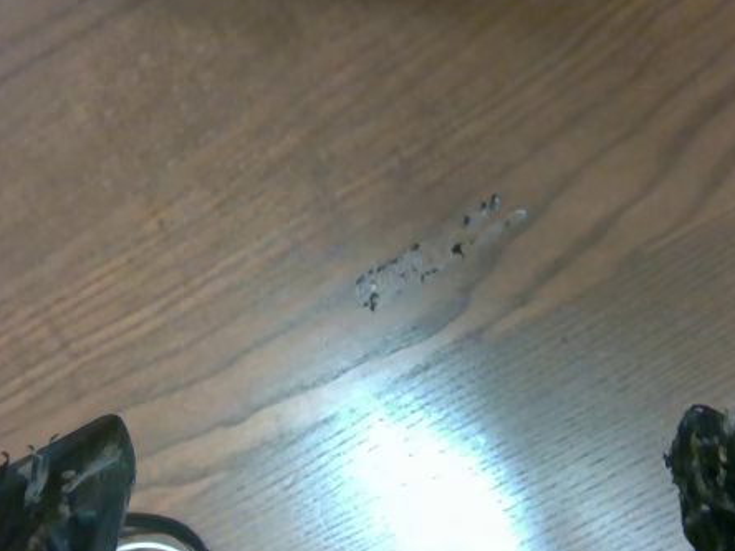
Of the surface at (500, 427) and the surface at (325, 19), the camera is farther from the surface at (500, 427).
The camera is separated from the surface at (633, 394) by 0.241 m.
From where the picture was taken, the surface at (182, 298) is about 0.240 m away.
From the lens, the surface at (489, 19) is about 0.212 m away.
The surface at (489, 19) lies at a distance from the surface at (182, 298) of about 0.174 m.
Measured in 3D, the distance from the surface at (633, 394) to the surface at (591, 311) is 0.045 m.
